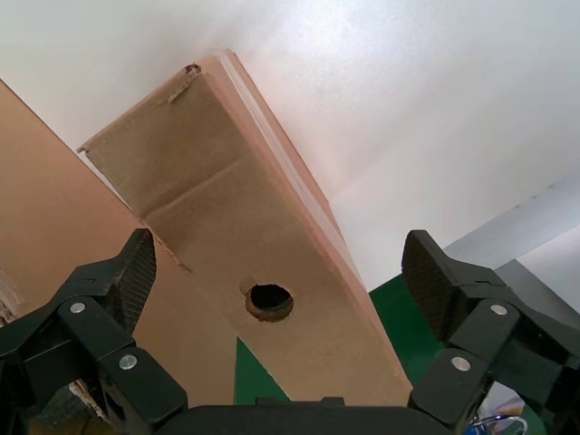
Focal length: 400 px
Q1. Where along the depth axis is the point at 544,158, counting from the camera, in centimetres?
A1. ~44.2 cm

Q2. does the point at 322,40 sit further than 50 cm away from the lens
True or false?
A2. false

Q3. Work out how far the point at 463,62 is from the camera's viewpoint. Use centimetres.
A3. ~37.8 cm

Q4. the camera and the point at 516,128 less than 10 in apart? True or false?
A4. false

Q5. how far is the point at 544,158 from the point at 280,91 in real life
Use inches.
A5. ~11.5 in

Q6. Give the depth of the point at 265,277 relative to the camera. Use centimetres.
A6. ~16.7 cm

